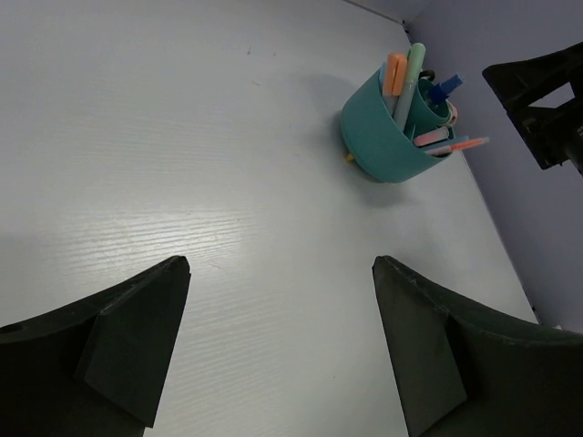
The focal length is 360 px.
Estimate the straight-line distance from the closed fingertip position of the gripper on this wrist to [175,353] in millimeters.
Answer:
181

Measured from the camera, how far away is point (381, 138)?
1.441 ft

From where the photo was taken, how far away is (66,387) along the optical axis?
0.231 feet

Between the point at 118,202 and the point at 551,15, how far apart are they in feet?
2.54

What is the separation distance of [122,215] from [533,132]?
381mm

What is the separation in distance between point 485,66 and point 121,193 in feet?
2.44

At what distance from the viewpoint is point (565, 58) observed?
1.031 ft

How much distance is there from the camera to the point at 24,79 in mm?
295

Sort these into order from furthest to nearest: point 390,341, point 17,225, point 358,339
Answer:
point 358,339
point 17,225
point 390,341

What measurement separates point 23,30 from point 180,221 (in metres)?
0.21

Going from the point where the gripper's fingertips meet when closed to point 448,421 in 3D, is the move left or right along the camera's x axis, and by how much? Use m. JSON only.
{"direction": "right", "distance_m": 0.041}

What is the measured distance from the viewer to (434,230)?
1.822 ft

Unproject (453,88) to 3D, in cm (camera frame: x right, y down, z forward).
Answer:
(19.4, -16.4, 43.0)

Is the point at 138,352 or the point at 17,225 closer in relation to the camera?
the point at 138,352

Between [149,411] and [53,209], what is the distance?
0.23 meters

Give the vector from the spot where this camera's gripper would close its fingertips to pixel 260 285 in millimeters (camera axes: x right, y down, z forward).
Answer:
(-26, 44, 198)

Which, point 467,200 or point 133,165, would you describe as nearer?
point 133,165

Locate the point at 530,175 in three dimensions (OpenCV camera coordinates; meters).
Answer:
(0.452, -0.093, 0.674)

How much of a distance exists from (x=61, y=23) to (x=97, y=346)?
376mm

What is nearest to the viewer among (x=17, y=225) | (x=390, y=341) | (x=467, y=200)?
(x=390, y=341)

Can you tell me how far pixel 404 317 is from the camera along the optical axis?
11.2 cm

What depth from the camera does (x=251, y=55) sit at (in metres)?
0.47

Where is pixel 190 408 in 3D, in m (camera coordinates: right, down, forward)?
(-0.080, 0.142, 0.272)

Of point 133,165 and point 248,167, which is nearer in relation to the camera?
point 133,165

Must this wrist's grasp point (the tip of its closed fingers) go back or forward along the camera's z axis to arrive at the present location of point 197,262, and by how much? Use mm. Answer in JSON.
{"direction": "forward", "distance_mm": 171}

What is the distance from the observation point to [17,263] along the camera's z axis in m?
0.25

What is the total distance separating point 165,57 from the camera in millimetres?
386
